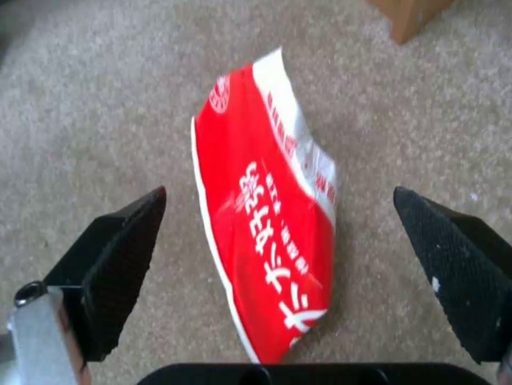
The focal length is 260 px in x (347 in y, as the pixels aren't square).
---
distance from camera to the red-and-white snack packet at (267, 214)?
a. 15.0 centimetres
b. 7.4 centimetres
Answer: a
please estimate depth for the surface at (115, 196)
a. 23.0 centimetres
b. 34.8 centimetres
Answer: a
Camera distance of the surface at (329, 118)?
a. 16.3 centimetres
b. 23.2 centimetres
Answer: b
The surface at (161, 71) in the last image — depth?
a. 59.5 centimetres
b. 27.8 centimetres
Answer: b
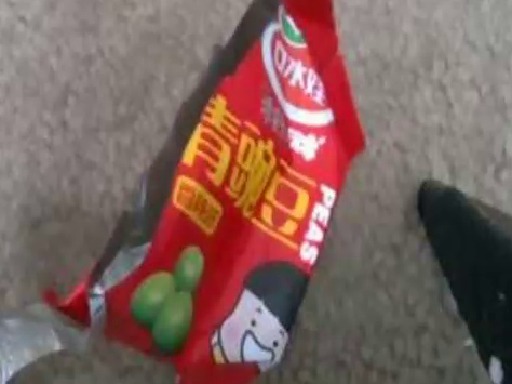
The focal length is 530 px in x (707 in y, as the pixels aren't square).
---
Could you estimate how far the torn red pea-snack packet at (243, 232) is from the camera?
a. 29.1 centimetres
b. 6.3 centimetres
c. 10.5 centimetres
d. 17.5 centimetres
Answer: c
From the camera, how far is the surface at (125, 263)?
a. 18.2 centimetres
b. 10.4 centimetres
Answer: b
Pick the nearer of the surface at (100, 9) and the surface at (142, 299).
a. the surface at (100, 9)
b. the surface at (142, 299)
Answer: b
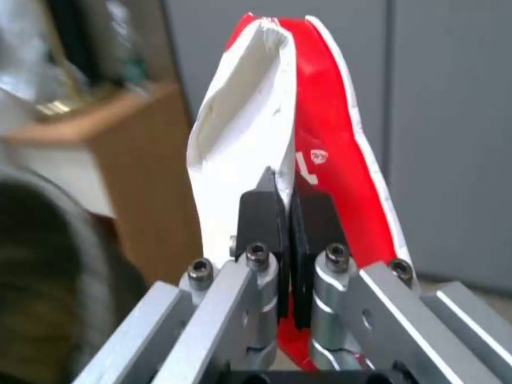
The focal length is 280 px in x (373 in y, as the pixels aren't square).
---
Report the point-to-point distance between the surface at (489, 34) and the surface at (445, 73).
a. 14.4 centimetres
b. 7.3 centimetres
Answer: b
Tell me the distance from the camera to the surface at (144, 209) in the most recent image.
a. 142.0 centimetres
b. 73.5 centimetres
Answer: b
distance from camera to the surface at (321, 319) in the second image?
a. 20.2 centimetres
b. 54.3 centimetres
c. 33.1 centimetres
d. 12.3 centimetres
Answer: d
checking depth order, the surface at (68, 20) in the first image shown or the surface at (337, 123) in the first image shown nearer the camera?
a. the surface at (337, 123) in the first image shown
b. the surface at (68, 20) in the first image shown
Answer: a
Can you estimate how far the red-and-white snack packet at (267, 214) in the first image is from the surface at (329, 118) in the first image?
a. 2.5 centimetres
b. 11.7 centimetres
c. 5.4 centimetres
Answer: b
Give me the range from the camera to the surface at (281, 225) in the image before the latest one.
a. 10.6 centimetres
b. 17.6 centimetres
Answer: a
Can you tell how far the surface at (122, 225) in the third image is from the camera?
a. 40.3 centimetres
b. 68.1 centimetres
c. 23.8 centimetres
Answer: b
